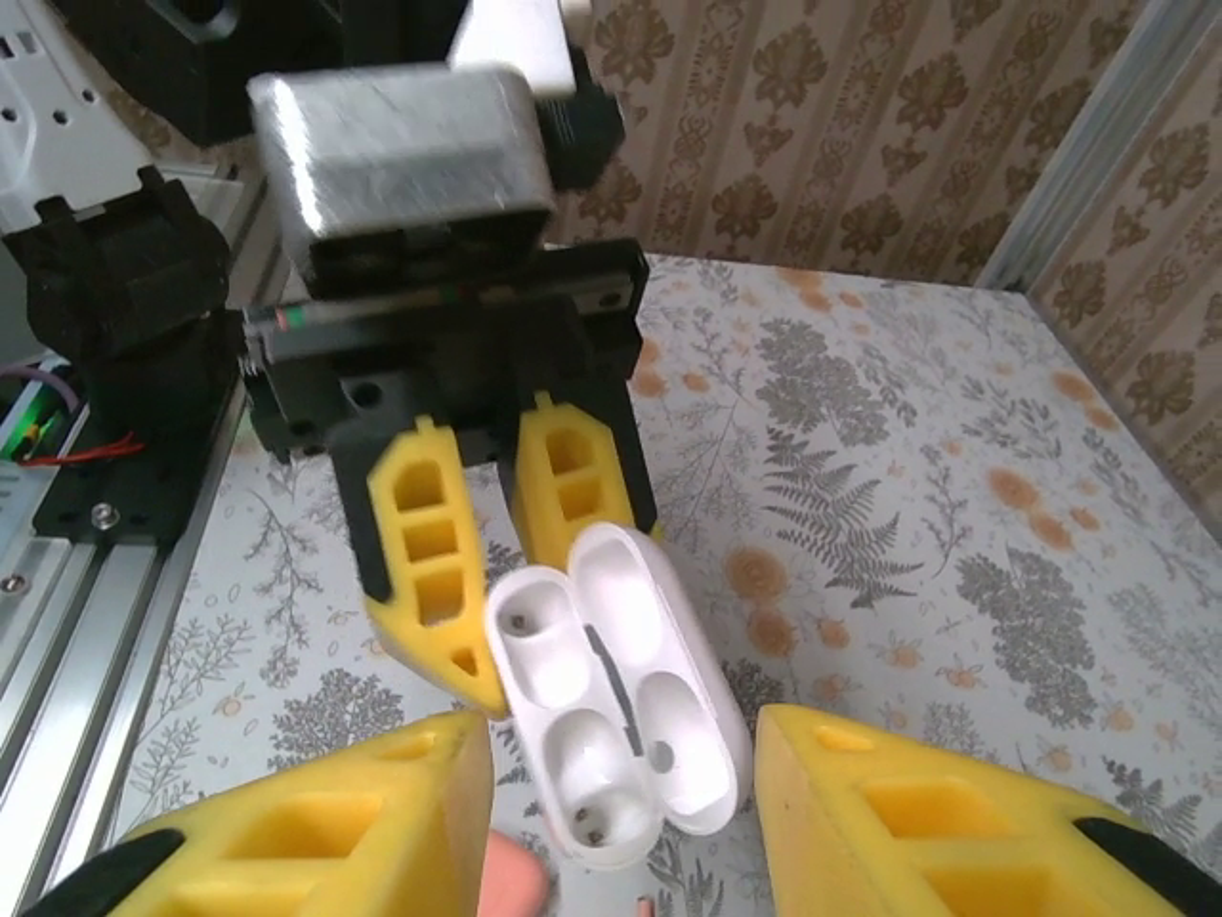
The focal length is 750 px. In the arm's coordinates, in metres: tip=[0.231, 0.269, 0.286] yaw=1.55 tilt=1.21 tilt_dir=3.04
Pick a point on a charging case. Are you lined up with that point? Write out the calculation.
Charging case: pixel (631, 726)
Going straight down, the gripper lands at: (558, 874)
Error right in the picture ≈ 0.011 m
Error up in the picture ≈ 0.023 m
Picture right, in the arm's axes = (cos(yaw), sin(yaw)) = (cos(1.55), sin(1.55)) = (0.021, 1.000)
Picture up, in the arm's axes = (-sin(yaw), cos(yaw)) = (-1.000, 0.021)
Move = error right × picture right + error up × picture up = 0.011 × (0.021, 1.000) + 0.023 × (-1.000, 0.021) = (-0.023, 0.011) m
Target = tip + move = (0.231, 0.269) + (-0.023, 0.011) = (0.208, 0.280) m
Length of the move = √((-0.023)² + 0.011²) = 0.025 m
Lined up (within 0.02 m)? 0.025 ≥ 0.02, so no
